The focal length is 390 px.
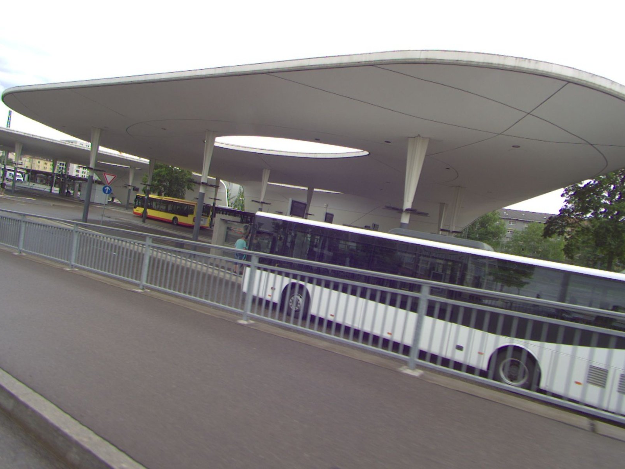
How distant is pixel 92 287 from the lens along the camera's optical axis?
22.3 ft

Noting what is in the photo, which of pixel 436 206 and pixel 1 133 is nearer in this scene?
pixel 436 206

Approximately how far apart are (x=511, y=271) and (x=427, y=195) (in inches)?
850

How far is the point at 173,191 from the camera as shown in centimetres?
5295

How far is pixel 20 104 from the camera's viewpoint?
25.7m

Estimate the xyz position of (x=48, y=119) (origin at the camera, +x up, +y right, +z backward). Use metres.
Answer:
(7.69, -18.42, -27.51)

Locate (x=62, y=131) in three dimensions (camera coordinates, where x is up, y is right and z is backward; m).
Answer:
(7.99, -20.14, -31.68)

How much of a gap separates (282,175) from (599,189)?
23338 millimetres

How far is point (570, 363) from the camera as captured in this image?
8.10m

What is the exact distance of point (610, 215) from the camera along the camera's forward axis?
1780 cm

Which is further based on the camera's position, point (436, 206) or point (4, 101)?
point (436, 206)

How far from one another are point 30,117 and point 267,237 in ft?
88.9

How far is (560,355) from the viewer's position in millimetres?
8351

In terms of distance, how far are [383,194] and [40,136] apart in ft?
144

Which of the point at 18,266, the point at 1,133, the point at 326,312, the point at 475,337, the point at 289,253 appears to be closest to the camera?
the point at 18,266

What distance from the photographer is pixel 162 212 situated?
49319mm

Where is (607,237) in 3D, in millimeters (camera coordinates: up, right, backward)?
(-148, 13314, -17160)

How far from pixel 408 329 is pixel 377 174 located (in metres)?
16.6

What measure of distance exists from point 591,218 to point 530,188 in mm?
4517

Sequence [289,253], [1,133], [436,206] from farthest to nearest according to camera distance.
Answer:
[1,133], [436,206], [289,253]

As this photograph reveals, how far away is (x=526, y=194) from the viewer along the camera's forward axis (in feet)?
79.9

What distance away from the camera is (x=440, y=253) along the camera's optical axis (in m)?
10.0

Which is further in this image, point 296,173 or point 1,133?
point 1,133
